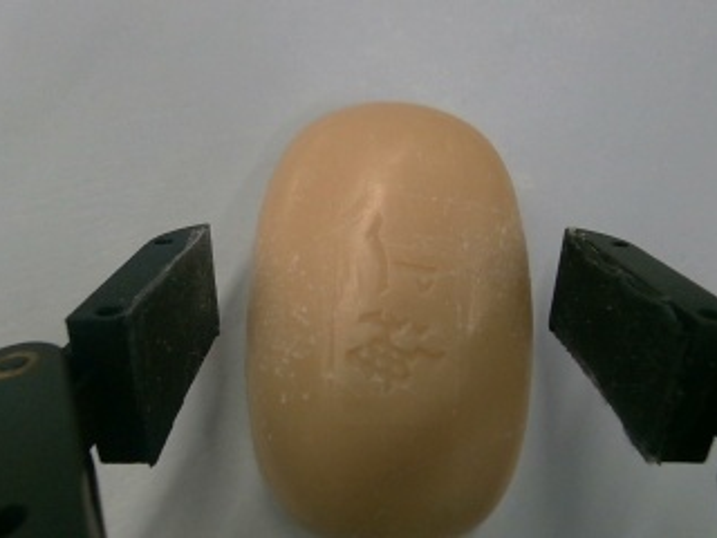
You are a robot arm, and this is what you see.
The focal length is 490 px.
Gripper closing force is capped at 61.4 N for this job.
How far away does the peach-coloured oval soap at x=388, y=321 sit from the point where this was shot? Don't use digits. Eight centimetres.
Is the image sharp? The image is slightly soft and grainy, but the main shapes are clear.
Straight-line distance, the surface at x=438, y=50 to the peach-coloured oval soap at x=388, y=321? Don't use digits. Nine centimetres.
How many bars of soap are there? One bar
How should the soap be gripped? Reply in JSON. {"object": "soap", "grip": "close the jaws on its opposite long sides", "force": "gentle but firm", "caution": "the smooth surface may slip"}
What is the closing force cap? The closing force is capped at 61.4 N.
